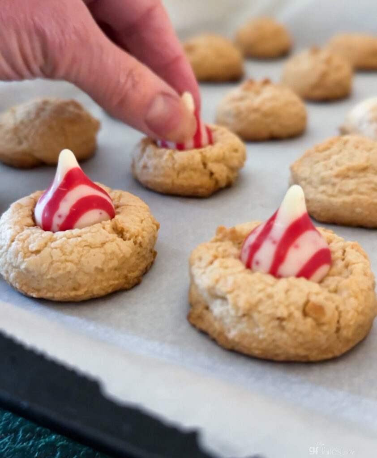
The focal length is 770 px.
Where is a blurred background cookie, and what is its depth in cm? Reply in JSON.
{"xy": [262, 111], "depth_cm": 31.5}
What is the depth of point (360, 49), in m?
0.42
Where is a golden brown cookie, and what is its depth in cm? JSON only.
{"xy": [190, 165], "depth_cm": 26.7}
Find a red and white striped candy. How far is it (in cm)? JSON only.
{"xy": [288, 243], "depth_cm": 20.8}
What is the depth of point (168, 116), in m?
0.25
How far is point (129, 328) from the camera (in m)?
0.21
